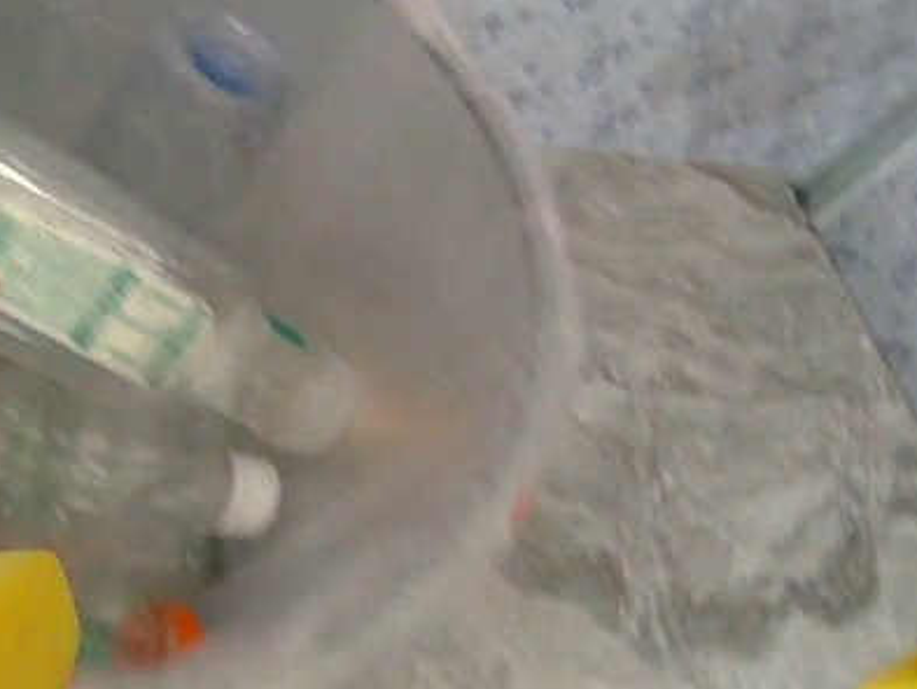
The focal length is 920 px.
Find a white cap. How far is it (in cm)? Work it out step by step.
Location: (253, 503)
Endpoints: (242, 537), (260, 459)
Size in the image = √((260 - 242)² + (537 - 459)²) = 80 px
Real size ≈ 2.9 cm
Distance from the camera = focal length × real size / size in the image = 920 × 2.9 / 80 = 33.4 cm
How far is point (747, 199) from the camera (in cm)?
88.5
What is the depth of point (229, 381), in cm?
31.2
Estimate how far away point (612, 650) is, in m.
0.54
